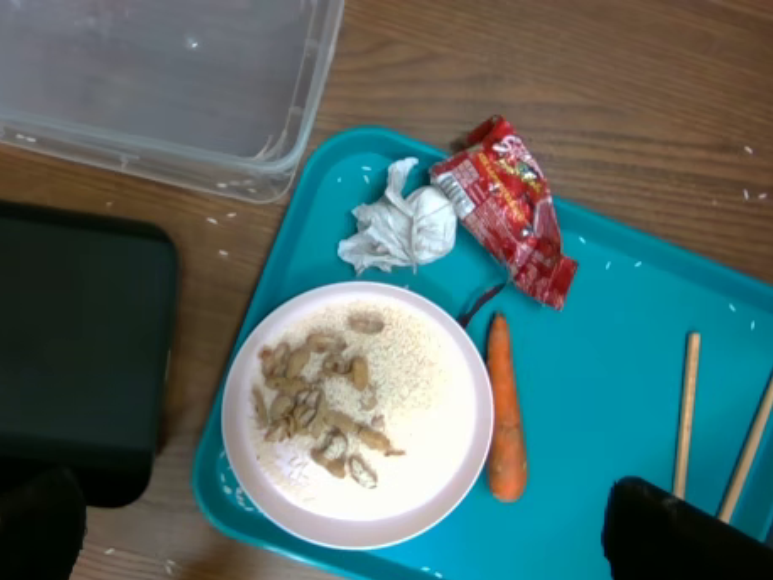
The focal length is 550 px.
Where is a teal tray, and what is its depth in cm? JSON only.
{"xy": [510, 553], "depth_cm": 40.7}
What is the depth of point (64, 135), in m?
0.347
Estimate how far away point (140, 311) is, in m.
0.382
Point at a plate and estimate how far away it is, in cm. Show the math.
Location: (346, 533)
Edges: (223, 415), (491, 415)
Size in the image = 491 - 223 = 268 px
Real size: about 18.5 cm
Depth = focal length * real size / size in the image = 550 * 18.5 / 268 = 38.0 cm
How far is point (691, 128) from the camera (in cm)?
40.1
